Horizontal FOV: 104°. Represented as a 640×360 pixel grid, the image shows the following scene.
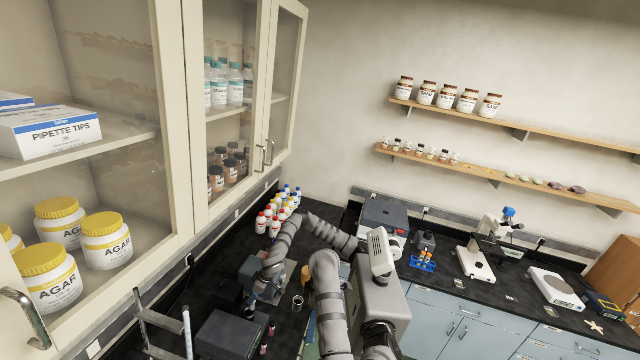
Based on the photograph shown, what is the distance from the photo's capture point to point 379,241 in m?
0.971

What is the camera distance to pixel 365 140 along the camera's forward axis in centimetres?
205.8

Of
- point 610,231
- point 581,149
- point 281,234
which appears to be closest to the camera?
point 281,234

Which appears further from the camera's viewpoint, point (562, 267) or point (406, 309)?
point (562, 267)

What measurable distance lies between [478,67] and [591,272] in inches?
73.91

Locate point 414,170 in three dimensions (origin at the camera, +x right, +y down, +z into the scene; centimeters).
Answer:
(77.4, -7.8, 205.8)

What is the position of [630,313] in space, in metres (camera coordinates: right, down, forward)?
(2.128, 0.915, 1.722)

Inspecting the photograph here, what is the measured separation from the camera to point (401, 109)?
1.901 metres

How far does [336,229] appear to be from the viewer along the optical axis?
4.204 feet

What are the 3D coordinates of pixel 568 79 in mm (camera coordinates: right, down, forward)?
(1578, -638, 1595)

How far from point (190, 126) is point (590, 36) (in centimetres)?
223.6

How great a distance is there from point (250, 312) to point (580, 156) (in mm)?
2342

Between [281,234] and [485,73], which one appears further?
[485,73]

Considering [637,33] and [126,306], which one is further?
[637,33]

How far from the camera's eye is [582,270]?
202.7 cm

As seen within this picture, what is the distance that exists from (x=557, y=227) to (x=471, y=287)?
37.35 inches

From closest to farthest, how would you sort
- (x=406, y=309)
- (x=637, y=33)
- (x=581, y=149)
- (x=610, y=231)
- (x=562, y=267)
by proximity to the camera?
(x=406, y=309)
(x=637, y=33)
(x=581, y=149)
(x=610, y=231)
(x=562, y=267)

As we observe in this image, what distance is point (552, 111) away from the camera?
168.0 centimetres

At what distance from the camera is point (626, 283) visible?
1.742 meters

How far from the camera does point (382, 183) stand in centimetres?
216.9

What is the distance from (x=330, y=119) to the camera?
206.0cm

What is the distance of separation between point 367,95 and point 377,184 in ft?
2.448

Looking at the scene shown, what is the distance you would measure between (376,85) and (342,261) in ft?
4.301
